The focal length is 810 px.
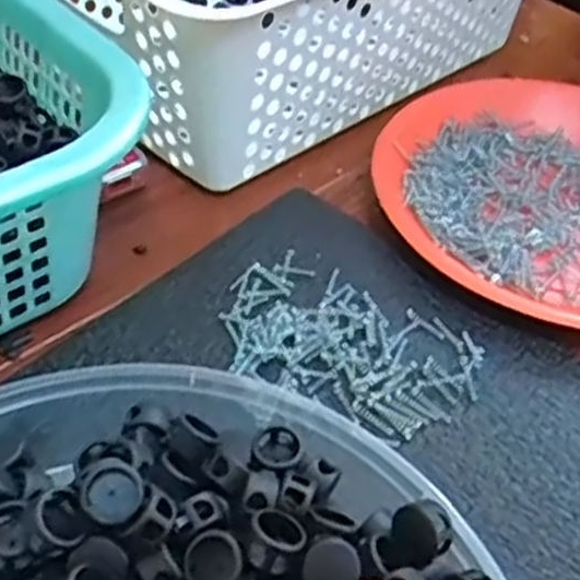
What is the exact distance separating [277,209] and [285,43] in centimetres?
8.3

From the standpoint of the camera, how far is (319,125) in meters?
0.443

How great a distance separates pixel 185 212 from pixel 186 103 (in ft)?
0.197

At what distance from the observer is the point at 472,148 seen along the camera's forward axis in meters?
0.443

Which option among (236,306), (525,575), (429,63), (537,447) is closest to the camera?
(525,575)

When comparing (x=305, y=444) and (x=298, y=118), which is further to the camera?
(x=298, y=118)

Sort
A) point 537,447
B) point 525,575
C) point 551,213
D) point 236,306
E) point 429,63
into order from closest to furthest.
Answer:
point 525,575, point 537,447, point 236,306, point 551,213, point 429,63

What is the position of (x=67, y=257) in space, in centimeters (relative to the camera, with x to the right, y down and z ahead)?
(-9.2, -1.4, 33.8)

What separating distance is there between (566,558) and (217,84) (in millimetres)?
244

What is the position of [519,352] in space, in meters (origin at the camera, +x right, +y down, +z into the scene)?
(0.100, 0.027, 0.355)

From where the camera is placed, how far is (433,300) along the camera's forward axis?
36.9 cm

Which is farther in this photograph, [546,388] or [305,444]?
[546,388]

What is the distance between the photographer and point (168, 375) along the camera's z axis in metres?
0.291

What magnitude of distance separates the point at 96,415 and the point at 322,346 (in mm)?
94

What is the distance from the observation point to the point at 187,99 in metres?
0.382

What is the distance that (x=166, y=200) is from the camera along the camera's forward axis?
0.428 metres

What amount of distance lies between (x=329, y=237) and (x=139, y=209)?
10.4 cm

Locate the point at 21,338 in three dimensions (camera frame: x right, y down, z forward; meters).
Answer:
(-0.116, 0.020, 0.357)

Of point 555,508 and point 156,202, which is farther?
point 156,202

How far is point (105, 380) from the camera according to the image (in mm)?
290

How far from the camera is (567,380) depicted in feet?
1.132

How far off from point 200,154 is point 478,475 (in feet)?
0.664

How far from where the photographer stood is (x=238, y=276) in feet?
1.220
